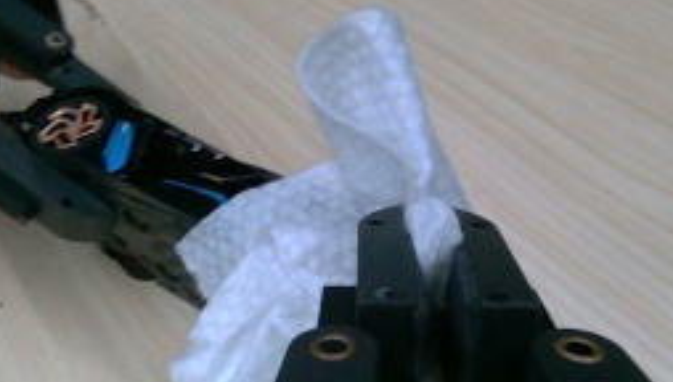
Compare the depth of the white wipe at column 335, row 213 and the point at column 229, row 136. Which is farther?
The point at column 229, row 136
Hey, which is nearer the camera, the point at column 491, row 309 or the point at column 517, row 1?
The point at column 491, row 309
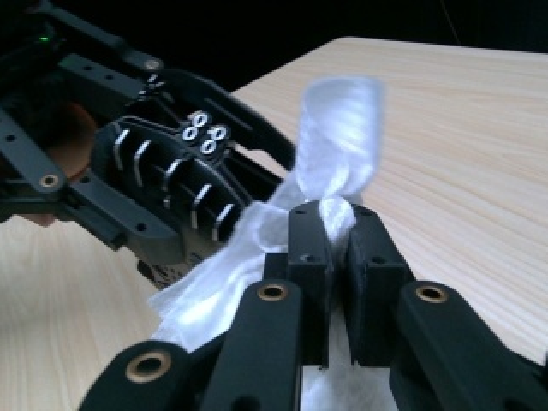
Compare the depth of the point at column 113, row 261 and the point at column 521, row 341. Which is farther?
The point at column 113, row 261
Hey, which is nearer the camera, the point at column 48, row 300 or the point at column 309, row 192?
The point at column 309, row 192
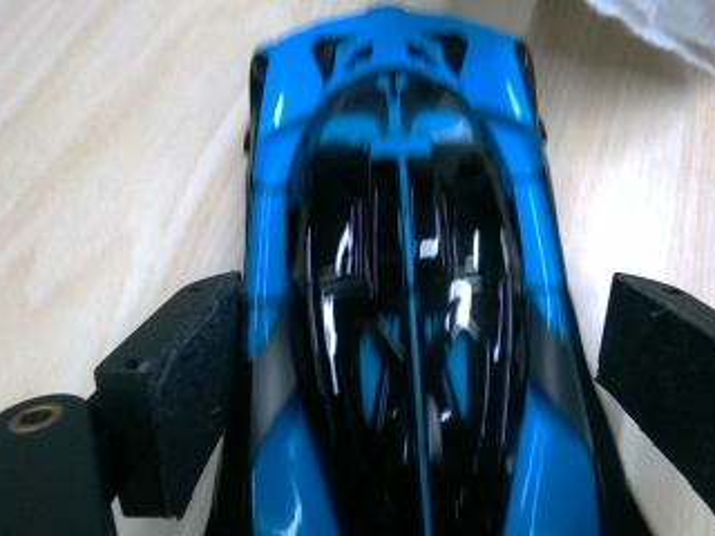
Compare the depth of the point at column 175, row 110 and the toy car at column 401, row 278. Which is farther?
The point at column 175, row 110
